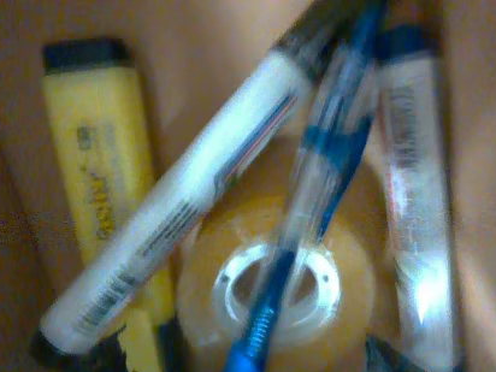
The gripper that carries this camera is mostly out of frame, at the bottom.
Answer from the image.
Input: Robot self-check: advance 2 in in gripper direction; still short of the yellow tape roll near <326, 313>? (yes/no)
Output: No
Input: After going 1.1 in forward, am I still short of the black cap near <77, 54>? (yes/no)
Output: Yes
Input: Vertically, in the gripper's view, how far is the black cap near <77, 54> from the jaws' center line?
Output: Up: 2.6 in
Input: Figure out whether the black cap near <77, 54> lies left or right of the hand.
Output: Left
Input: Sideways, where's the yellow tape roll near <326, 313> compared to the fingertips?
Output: Right: 0.9 in
